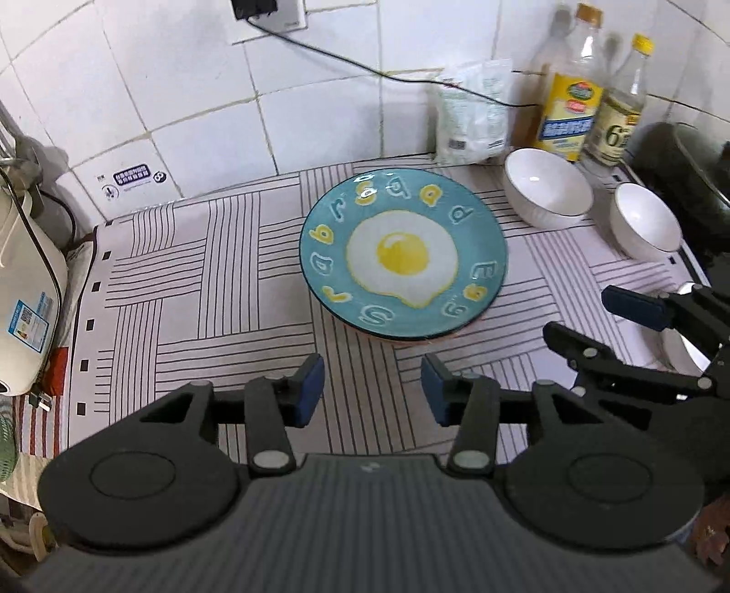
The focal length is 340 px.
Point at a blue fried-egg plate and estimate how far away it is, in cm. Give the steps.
Pixel: (404, 254)
Endpoints: (299, 254), (507, 254)
Size in the image = 507 − 299 = 208 px
Real size ≈ 19.8 cm
Distance from the camera = focal length × real size ÷ size in the image = 340 × 19.8 ÷ 208 = 32.4 cm
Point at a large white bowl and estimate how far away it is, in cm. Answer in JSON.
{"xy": [546, 190], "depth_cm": 39.8}
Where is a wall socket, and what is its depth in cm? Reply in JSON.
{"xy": [290, 17], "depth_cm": 27.4}
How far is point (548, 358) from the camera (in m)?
0.304
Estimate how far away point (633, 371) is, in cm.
10.4
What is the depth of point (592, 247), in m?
0.373
